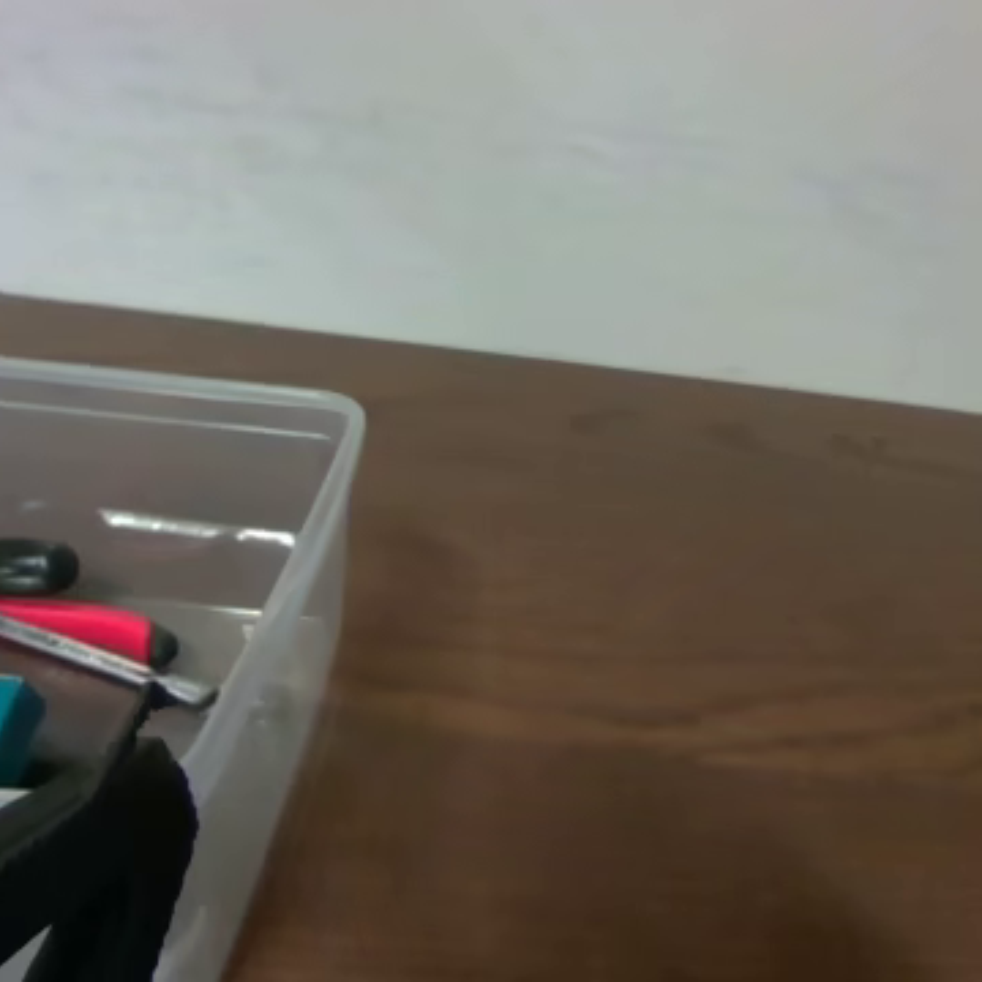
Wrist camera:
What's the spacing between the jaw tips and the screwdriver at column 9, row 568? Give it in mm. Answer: 316
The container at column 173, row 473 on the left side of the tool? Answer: yes
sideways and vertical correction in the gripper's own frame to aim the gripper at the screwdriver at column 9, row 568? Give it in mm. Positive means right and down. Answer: [-221, 90]
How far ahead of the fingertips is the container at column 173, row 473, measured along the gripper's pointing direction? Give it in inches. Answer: 8.9
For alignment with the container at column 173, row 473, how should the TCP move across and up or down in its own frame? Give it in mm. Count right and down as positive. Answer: [-162, 60]
